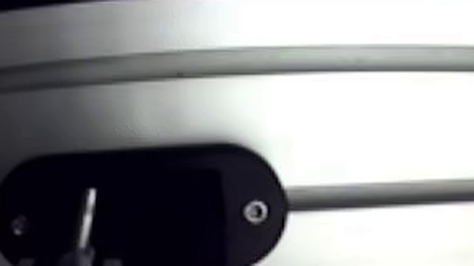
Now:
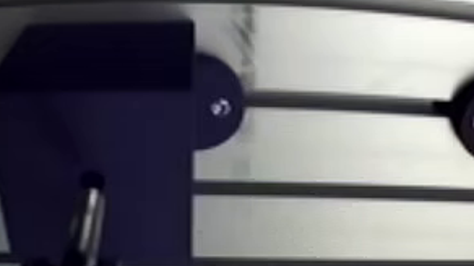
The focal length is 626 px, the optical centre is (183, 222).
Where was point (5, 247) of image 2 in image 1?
out of view
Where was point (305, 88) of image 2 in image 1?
out of view
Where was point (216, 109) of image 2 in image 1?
out of view
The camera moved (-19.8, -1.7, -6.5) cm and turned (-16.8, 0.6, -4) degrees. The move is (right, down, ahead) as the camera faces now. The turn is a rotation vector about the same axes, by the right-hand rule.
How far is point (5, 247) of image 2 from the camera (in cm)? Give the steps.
Match in image 1: out of view, so can't triangulate
Depth by eye ≈ 33.8 cm
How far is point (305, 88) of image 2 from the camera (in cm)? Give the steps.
Match in image 1: out of view, so can't triangulate
Depth by eye ≈ 27.5 cm
